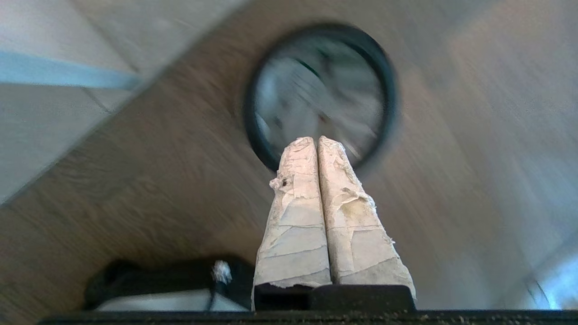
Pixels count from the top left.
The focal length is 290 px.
lens-to-trash bag @ (316, 94) distance (centimetres) = 45.8
nearer the camera, point (537, 195) or point (130, 163) = point (130, 163)
point (364, 115) depth estimate (centimetres) = 42.8
point (439, 132)–the trash bag @ (316, 94) distance (centimetres) = 47.9
